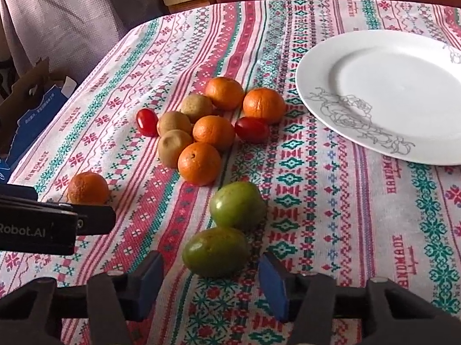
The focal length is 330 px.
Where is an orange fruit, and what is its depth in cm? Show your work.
Location: (200, 159)
Opposite edges: (179, 156), (220, 170)
Apparent size = √((220 − 179)² + (170 − 156)²) = 43 px
Physical size ≈ 3.0 cm
Depth = focal length × physical size / apparent size = 330 × 3.0 / 43 = 23.0 cm
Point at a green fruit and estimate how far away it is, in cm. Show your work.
Location: (217, 252)
Opposite edges: (184, 263), (247, 242)
Apparent size = √((247 − 184)² + (263 − 242)²) = 66 px
Physical size ≈ 3.6 cm
Depth = focal length × physical size / apparent size = 330 × 3.6 / 66 = 18.0 cm
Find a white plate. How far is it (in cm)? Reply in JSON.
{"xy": [408, 97], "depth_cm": 23.4}
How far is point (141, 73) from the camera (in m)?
0.373
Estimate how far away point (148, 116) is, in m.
0.280
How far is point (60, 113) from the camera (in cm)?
35.5
